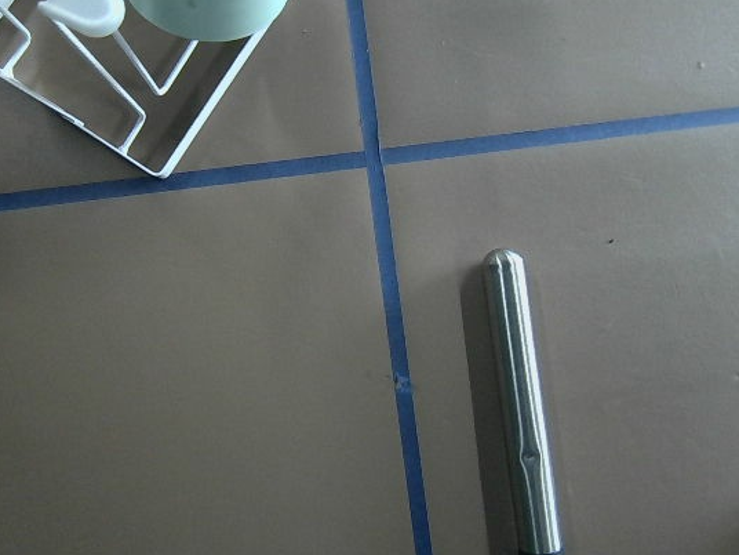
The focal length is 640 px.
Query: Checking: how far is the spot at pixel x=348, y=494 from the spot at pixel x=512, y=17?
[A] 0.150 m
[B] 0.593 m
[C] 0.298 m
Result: C
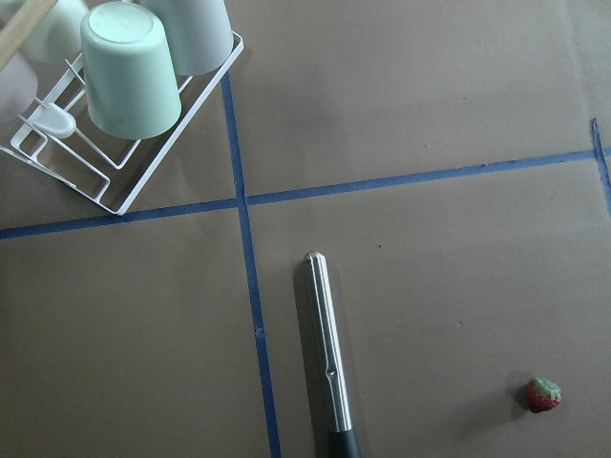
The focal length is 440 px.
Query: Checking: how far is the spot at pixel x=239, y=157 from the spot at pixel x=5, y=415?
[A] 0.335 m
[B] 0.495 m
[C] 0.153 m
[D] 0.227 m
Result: A
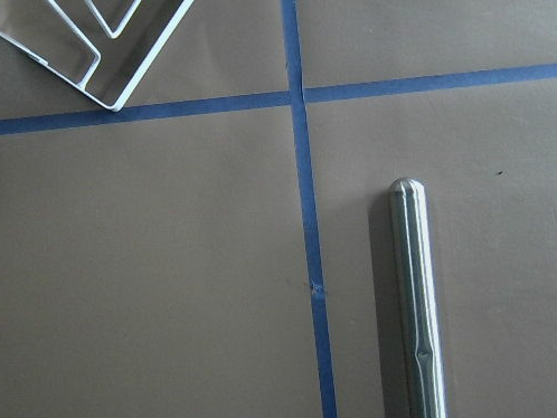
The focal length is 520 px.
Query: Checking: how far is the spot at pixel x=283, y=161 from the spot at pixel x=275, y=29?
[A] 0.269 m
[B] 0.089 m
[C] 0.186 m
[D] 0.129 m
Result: B
